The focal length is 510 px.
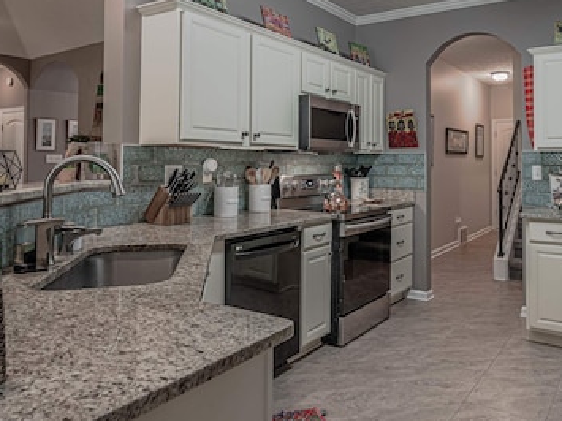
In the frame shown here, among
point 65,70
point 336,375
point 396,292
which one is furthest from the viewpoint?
point 65,70

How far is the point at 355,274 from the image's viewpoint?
11.8 ft

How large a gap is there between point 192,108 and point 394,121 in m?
2.34

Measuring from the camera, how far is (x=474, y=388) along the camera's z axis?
270cm

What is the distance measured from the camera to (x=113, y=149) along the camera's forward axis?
2977 mm

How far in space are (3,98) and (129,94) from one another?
540 centimetres

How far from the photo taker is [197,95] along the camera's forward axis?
9.56ft

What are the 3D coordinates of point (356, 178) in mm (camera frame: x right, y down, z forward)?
(721, -305, 4675)

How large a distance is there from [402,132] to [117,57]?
102 inches

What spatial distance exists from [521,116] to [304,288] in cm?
243

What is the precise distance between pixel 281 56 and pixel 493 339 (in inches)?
97.8

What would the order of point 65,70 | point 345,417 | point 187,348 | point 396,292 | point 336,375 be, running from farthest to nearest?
point 65,70
point 396,292
point 336,375
point 345,417
point 187,348

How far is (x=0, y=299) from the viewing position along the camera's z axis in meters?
0.81

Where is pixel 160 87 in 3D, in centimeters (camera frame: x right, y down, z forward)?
(-65, -68, 289)

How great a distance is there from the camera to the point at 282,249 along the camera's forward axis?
2.95 m

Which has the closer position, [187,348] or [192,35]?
[187,348]

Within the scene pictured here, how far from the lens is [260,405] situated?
3.30 ft

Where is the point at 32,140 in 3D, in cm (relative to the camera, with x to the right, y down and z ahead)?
(-298, -86, 659)

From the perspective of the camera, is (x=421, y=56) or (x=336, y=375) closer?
(x=336, y=375)

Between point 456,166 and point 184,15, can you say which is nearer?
point 184,15

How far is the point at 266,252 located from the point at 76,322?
1731mm

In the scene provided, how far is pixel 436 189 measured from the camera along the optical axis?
22.1ft

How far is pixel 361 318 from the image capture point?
365 centimetres
